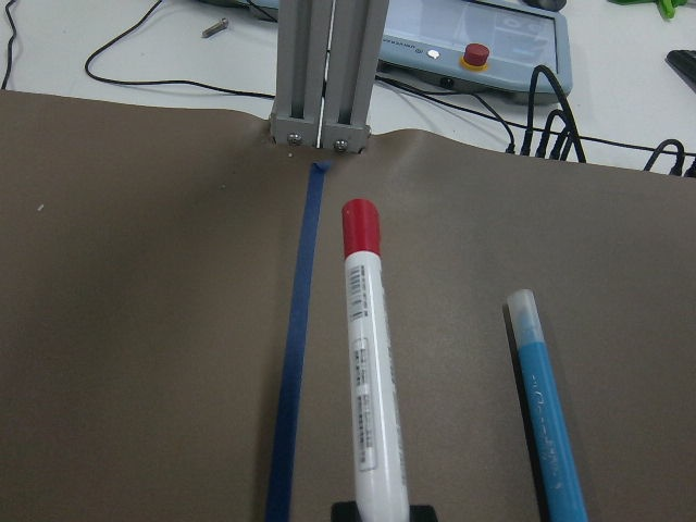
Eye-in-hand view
Can you tell how far the spot at (584, 98) is from the camera? Tell me briefly. Around 26.3in.
How far does the camera sit from the spot at (637, 408)? Tell me briefly. About 10.6in from the camera.
The spot at (333, 21) — depth? Tell me briefly. 11.5in, roughly.
